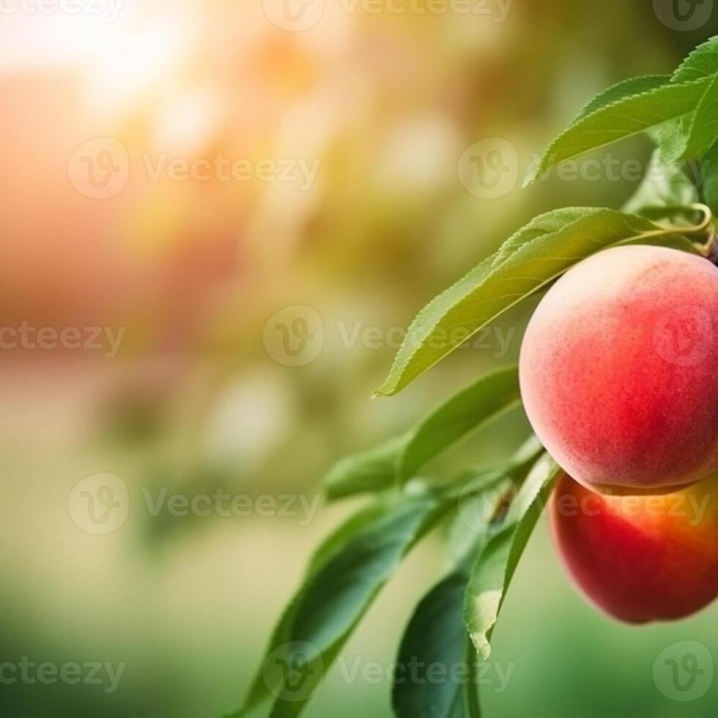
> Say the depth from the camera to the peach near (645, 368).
397 mm
